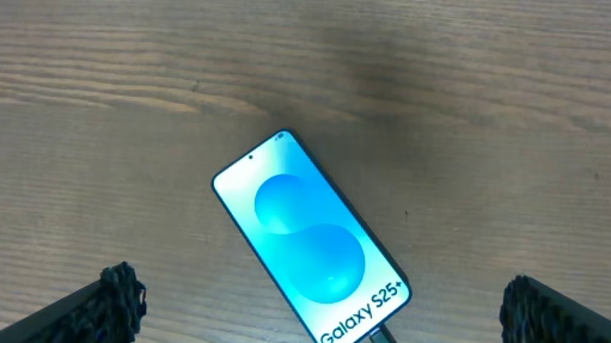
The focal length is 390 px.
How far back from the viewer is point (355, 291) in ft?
0.873

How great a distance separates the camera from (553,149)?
11.42 inches

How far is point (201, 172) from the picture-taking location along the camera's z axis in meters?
0.309

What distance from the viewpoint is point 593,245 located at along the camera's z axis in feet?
0.884

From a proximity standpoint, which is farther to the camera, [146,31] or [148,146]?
[146,31]

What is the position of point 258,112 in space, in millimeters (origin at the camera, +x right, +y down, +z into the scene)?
(-38, -48, 319)

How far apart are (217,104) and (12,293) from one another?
8.14 inches

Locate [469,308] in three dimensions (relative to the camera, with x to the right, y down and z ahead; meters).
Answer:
(0.114, 0.095, 0.266)

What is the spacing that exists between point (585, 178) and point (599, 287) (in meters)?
0.078

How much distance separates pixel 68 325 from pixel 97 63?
1.071 ft

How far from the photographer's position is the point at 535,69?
30.9cm

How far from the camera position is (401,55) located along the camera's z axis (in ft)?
1.058

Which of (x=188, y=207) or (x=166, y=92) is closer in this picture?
(x=188, y=207)

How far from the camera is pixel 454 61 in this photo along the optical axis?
317 millimetres

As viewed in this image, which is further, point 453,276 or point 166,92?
point 166,92

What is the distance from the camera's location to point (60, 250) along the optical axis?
302 millimetres

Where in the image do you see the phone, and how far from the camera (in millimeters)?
[312,250], 275 millimeters

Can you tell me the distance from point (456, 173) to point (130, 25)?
0.310m
